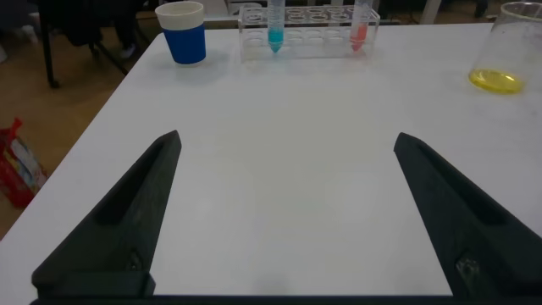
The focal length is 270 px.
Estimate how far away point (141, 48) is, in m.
2.254
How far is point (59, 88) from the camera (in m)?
1.864
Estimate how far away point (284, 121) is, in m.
0.367
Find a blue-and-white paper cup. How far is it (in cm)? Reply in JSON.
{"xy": [179, 15], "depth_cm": 41.7}
